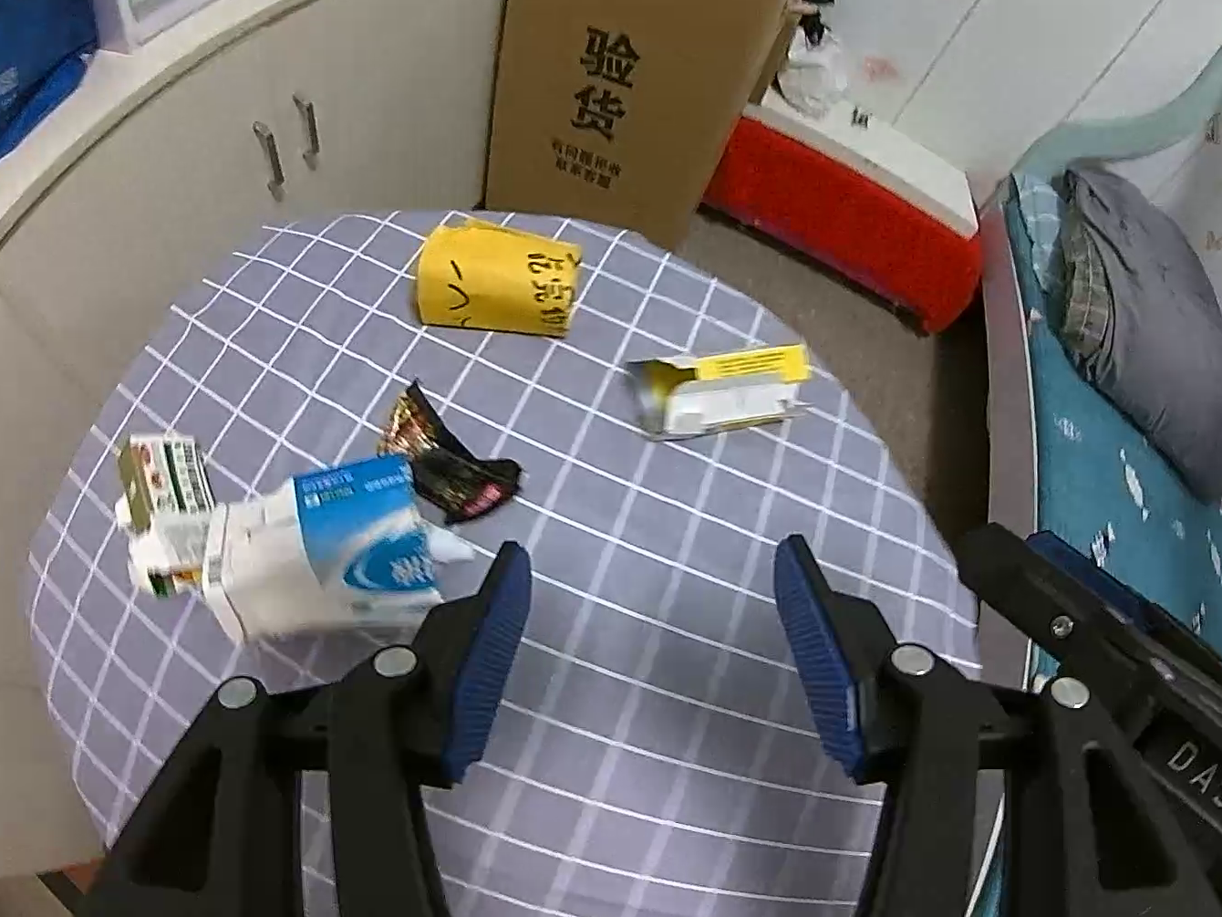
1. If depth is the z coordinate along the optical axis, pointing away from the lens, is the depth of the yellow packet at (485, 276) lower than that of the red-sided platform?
yes
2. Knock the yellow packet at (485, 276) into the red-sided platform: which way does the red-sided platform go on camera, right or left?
right
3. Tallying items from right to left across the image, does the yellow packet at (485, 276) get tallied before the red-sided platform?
no
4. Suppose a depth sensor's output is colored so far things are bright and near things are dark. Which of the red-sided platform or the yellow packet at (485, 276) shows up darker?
the yellow packet
